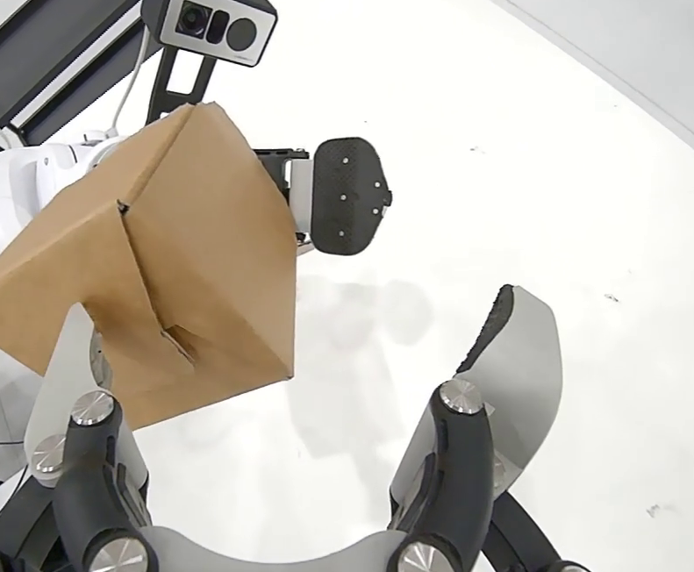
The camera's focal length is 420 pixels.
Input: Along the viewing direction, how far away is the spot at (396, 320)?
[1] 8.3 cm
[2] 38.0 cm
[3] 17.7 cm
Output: [2] 38.0 cm
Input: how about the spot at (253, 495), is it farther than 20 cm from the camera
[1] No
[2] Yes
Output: [2] Yes
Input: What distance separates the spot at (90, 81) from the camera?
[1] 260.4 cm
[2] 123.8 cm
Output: [2] 123.8 cm
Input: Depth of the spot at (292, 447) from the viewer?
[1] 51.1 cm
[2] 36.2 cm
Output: [2] 36.2 cm
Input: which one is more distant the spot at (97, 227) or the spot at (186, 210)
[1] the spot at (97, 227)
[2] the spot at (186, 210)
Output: [2] the spot at (186, 210)
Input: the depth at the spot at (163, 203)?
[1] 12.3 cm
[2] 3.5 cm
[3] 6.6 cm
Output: [1] 12.3 cm
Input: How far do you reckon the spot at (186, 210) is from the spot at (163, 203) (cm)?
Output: 1.0 cm
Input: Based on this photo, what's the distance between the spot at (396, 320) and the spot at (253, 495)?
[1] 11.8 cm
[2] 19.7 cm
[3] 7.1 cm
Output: [2] 19.7 cm
